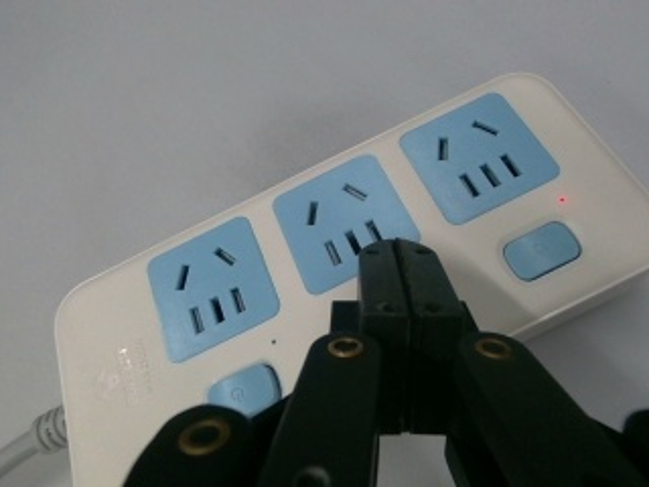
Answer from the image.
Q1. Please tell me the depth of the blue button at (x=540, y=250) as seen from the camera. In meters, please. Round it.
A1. 0.11 meters

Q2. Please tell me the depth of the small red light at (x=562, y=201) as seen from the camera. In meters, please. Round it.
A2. 0.12 meters

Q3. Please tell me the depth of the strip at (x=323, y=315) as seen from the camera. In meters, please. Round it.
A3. 0.12 meters

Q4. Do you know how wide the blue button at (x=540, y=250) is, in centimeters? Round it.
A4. 1 centimeter

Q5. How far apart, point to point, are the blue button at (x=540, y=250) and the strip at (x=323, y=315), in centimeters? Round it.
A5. 6 centimeters

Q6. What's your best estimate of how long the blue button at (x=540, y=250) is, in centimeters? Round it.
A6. 2 centimeters

